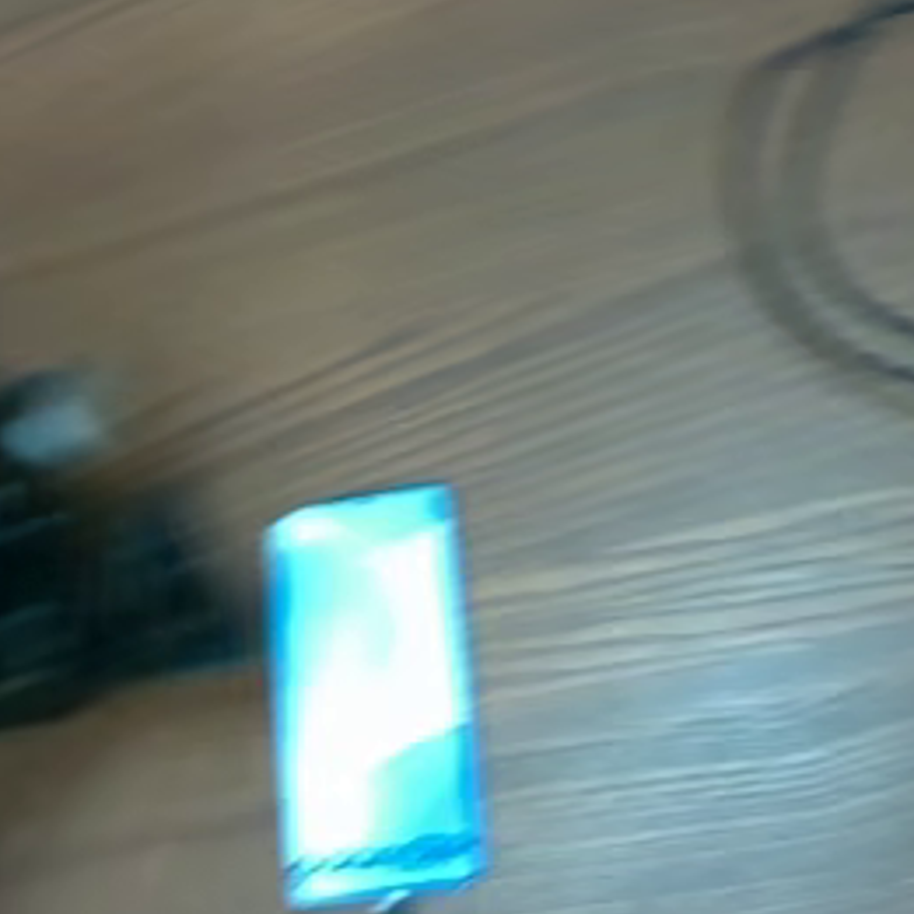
1. Actual length of the slim blue-screened phone near (x=379, y=807), please. No need to be exact. Tell me briefly.
Maybe 16 centimeters.
2. Would you mind estimating how wide the slim blue-screened phone near (x=379, y=807) is? No need to be exact. Tell me briefly.
Around 8 centimeters, I'd say.
